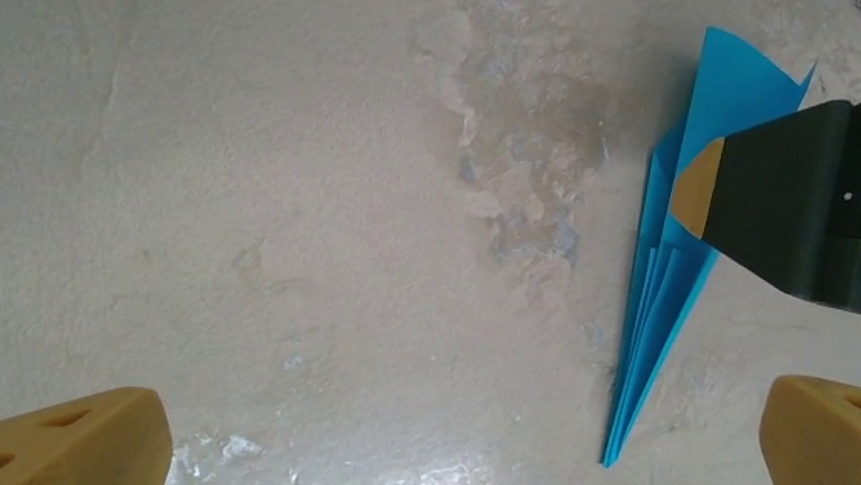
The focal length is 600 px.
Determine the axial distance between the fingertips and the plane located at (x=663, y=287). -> 5.8 inches
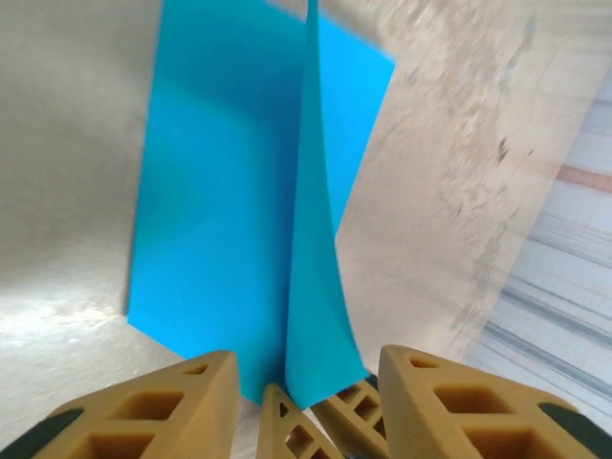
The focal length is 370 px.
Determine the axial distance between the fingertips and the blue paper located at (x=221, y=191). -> 1.8 inches
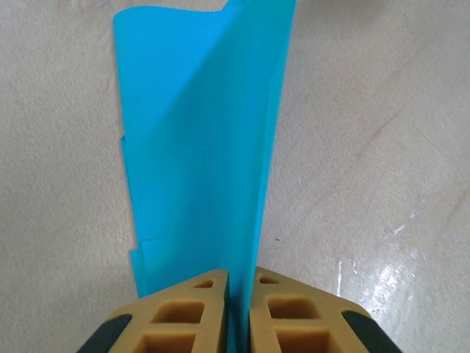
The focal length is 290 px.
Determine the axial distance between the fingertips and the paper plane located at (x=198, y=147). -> 1.5 inches
